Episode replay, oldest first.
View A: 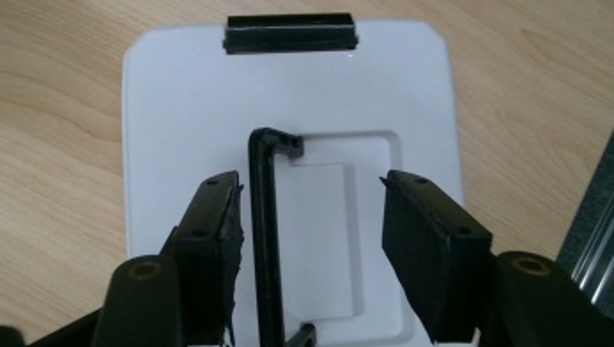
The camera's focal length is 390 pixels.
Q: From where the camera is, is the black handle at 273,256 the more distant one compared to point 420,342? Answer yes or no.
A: no
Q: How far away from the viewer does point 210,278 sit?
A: 7.2 cm
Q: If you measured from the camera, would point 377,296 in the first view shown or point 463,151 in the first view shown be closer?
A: point 377,296 in the first view shown
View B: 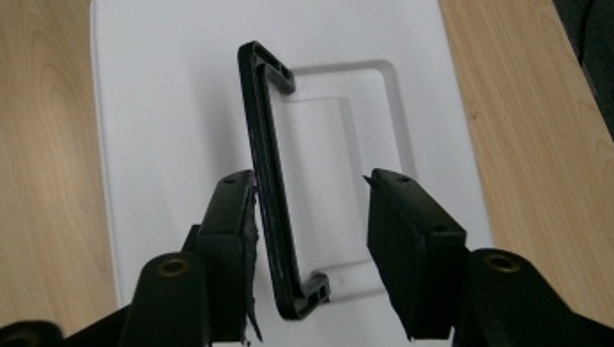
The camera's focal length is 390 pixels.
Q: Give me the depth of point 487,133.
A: 36.0 cm
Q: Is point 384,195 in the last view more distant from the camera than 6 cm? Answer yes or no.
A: yes
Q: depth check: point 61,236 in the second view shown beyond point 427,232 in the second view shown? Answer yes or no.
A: yes
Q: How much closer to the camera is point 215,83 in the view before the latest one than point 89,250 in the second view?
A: 9.3 cm
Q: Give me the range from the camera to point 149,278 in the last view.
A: 6.4 cm
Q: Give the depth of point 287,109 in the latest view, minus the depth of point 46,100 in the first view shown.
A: -3.1 cm
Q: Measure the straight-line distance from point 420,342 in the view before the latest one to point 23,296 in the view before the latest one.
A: 21.6 cm
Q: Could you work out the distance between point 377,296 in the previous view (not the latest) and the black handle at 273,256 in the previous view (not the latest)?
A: 7.6 cm
